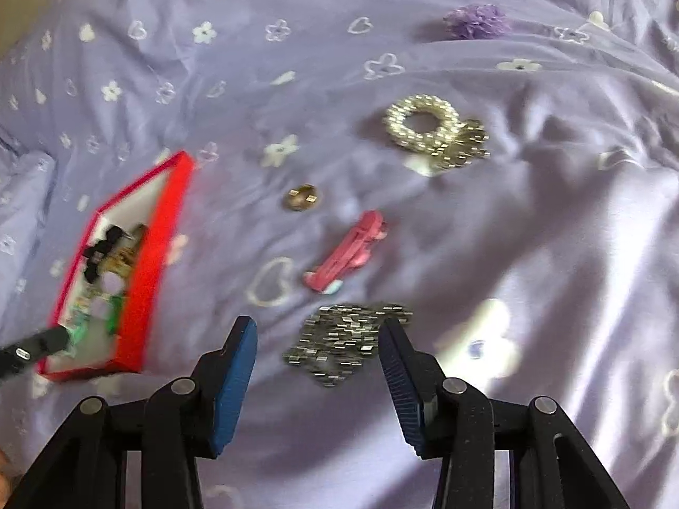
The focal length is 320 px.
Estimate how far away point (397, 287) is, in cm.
16.5
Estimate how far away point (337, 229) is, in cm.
21.5
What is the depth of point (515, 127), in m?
0.192
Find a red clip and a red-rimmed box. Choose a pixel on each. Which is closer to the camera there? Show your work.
Red clip: at (352, 253), depth ≈ 18.8 cm
Red-rimmed box: at (127, 208), depth ≈ 43.3 cm
Compare the depths: 18.8 < 43.3
Closer to the camera: red clip
